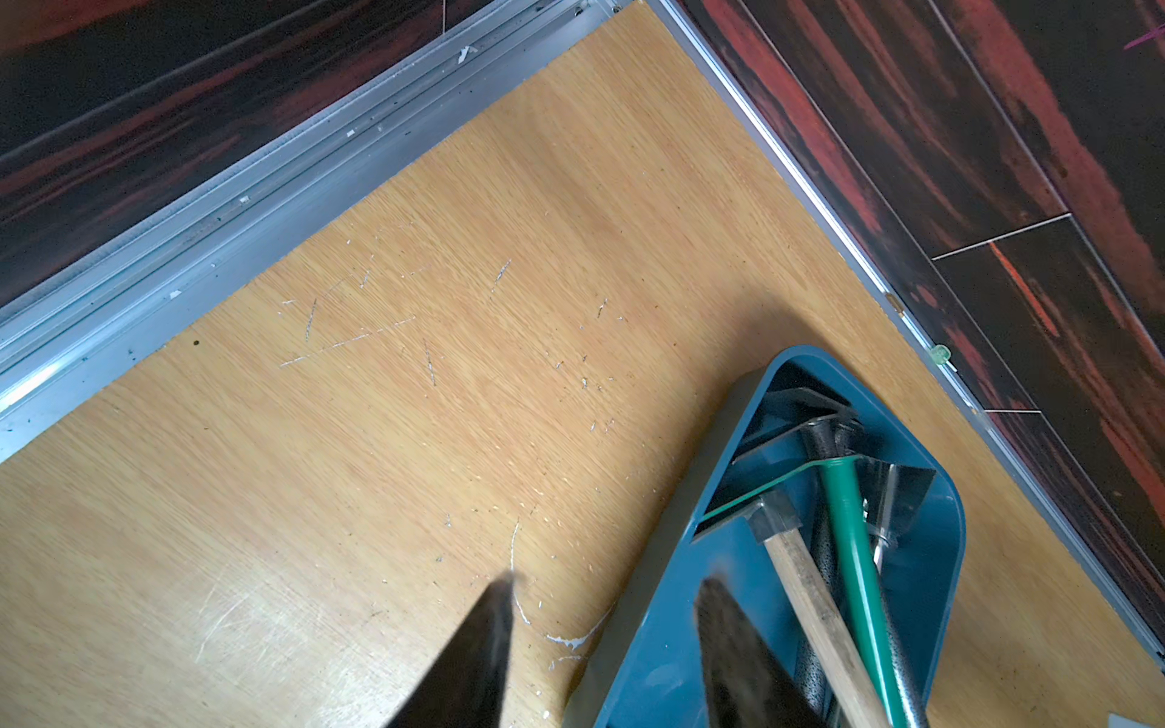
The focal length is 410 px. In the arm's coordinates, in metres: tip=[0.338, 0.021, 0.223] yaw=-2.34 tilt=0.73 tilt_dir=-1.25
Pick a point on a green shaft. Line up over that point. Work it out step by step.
Green shaft: pixel (839, 474)
Where the gripper would land: (477, 490)
Error right in the picture: about 0.270 m
Error up in the picture: about 0.008 m
Picture right, in the arm's axes = (cos(yaw), sin(yaw)) = (cos(-2.34), sin(-2.34)) = (-0.696, -0.718)
Picture up, in the arm's axes = (-sin(yaw), cos(yaw)) = (0.718, -0.696)
Move = error right * picture right + error up * picture up = 0.270 * (-0.696, -0.718) + 0.008 * (0.718, -0.696) = (-0.182, -0.199) m
New position = tip + move = (0.338, 0.021) + (-0.182, -0.199) = (0.156, -0.178) m
Length of the move = sqrt((-0.182)^2 + (-0.199)^2) = 0.270 m
Lined up already (within 0.02 m)? 0.270 >= 0.02, so no
